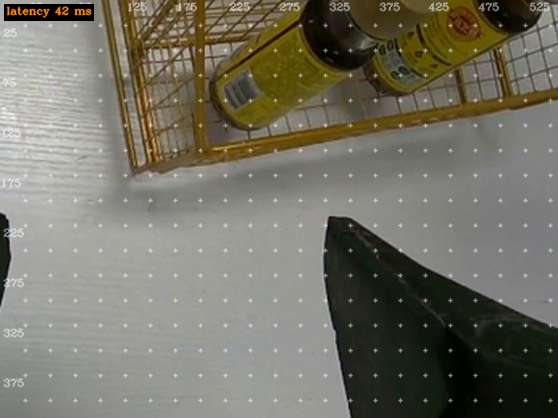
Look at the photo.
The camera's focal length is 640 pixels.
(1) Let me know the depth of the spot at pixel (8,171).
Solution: 336 mm
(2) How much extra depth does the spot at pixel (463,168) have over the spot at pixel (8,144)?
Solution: 138 mm
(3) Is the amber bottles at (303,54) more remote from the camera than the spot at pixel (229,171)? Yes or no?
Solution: no
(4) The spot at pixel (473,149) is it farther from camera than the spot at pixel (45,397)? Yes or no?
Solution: yes
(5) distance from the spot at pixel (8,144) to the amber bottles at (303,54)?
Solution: 176 mm
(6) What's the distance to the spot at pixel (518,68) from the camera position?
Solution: 503 mm
